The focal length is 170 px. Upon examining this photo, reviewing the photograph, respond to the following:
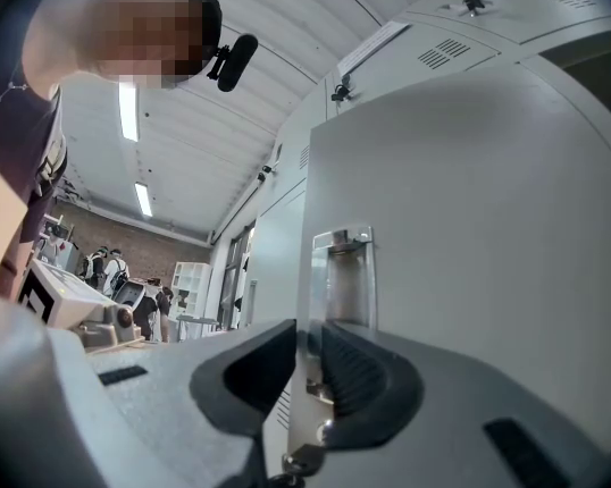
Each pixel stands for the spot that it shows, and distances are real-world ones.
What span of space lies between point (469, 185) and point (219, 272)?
4.04m

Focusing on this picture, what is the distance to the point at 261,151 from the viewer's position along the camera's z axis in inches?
75.75

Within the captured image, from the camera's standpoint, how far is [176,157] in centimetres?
191.5

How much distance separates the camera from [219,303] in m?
3.37

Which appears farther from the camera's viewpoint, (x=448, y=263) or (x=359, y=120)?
(x=359, y=120)

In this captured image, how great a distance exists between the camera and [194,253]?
3.94 meters

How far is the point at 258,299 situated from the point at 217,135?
84.05 inches

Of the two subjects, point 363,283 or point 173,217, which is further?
point 173,217

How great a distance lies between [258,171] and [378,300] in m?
2.33

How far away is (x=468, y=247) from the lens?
0.07 metres

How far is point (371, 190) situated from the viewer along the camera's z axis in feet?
0.37

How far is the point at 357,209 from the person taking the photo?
0.377 ft

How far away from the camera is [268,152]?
1.94 metres

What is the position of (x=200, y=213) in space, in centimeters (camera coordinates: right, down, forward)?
(-226.8, -63.3, 336.3)

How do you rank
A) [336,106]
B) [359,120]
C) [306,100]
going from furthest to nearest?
[306,100] → [336,106] → [359,120]

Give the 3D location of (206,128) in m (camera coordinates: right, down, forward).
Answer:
(-1.141, -1.292, 1.567)

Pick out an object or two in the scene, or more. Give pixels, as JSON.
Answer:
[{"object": "door", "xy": [491, 211]}]

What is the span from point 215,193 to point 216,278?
1.81 m
